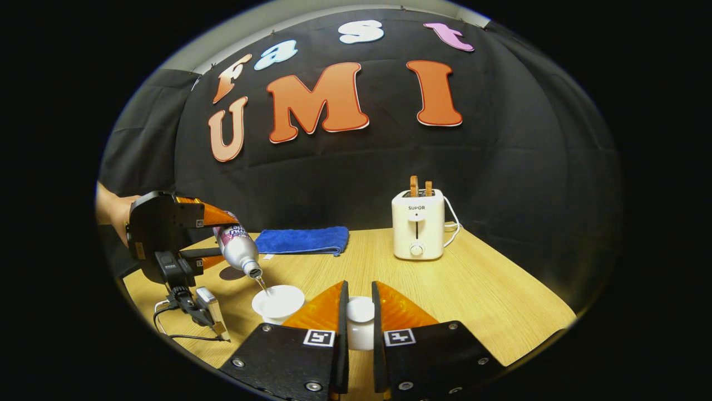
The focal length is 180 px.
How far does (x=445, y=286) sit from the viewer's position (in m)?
0.273

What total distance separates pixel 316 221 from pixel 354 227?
0.148 metres

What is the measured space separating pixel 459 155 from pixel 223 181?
0.992 meters

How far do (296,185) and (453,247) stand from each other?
57.1cm

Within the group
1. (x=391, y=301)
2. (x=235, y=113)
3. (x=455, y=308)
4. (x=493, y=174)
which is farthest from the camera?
(x=235, y=113)

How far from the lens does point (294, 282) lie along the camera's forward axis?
35.1 centimetres

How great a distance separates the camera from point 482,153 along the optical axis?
0.470 meters

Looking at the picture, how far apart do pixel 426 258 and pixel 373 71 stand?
2.219ft

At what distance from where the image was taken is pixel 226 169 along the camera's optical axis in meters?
0.645

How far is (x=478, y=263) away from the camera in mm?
314

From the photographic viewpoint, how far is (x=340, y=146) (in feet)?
1.851

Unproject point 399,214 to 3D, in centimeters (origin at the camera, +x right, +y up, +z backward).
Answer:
(9.6, -2.2, -39.1)

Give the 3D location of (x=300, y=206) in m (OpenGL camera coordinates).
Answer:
(-0.219, -0.003, -0.655)

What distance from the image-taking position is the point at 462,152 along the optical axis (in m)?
0.491

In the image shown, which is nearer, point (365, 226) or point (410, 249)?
point (410, 249)

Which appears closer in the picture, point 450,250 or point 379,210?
point 450,250

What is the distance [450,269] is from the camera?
0.324 meters

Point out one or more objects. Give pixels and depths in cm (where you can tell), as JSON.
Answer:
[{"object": "cable", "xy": [194, 338]}, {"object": "wooden table", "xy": [490, 289], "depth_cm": 21.8}, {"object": "cream toaster", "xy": [419, 223], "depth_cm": 36.8}, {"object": "white teacup lid", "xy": [360, 309], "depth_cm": 10.6}, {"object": "folded blue cloth", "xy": [303, 240], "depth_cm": 56.3}]
